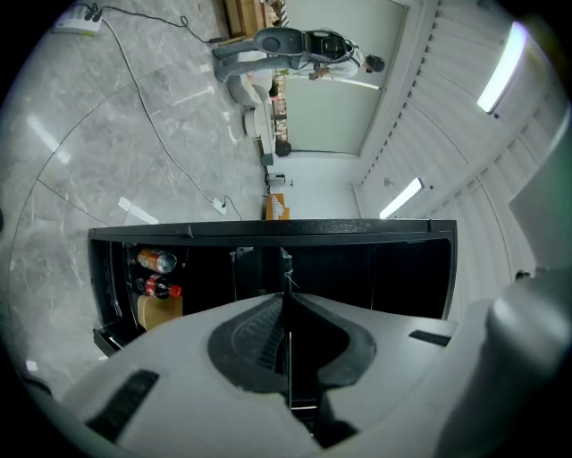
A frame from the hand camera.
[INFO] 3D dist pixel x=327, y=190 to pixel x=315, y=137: 1.53 metres
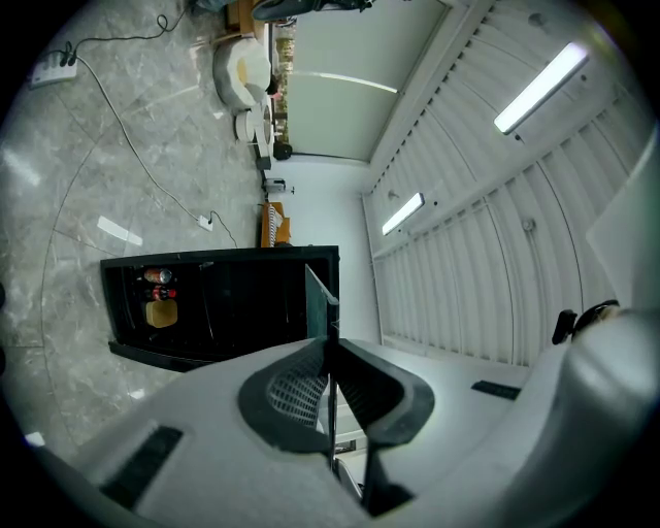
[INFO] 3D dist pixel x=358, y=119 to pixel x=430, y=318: 3.66 metres
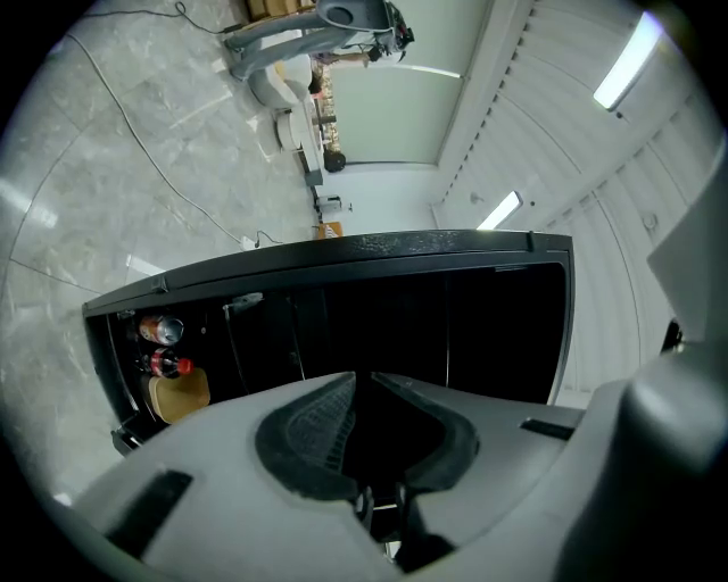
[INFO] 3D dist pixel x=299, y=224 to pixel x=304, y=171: 1.21 metres
